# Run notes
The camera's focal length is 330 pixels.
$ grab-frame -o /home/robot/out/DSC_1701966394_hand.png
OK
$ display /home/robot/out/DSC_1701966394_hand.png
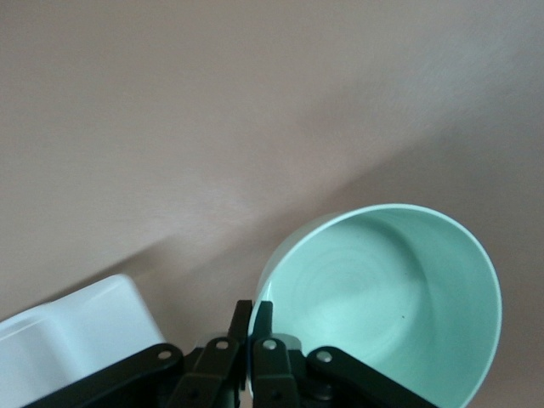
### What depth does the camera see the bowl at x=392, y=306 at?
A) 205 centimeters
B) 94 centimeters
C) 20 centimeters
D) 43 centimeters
C)

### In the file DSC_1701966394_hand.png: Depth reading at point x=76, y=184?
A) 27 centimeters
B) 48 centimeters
A)

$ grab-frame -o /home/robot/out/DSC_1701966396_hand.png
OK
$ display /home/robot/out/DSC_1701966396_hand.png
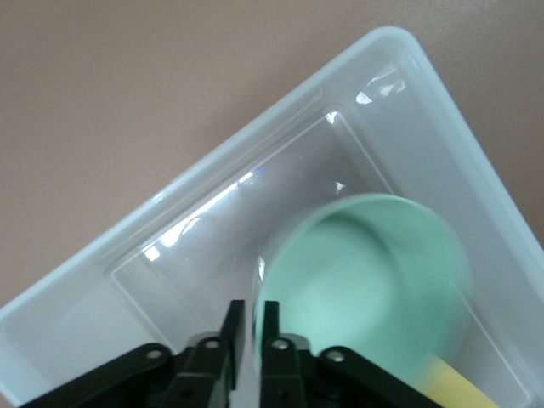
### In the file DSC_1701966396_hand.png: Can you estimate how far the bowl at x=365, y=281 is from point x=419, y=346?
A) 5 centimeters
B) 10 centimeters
A)

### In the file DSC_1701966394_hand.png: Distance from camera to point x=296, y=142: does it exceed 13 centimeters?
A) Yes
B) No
A)

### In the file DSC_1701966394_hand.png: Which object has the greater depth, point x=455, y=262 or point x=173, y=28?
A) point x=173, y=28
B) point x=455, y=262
A)

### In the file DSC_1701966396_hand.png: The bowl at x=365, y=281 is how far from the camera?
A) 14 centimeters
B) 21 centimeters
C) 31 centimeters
B)

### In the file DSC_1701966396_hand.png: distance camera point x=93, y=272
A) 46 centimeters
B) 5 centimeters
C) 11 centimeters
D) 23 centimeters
D)

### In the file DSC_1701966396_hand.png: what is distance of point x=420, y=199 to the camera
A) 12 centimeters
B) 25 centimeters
B)

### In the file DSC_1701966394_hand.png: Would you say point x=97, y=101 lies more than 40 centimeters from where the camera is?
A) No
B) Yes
A)

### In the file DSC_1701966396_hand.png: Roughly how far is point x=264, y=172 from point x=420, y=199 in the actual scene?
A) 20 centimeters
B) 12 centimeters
B)

